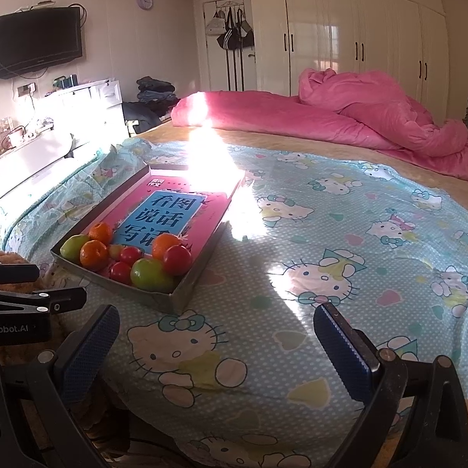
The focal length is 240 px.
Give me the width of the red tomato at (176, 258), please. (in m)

0.031 metres.

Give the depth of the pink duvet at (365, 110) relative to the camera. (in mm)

642 millimetres.

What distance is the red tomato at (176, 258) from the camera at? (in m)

0.241 metres.

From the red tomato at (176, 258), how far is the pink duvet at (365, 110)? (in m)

0.848 metres.

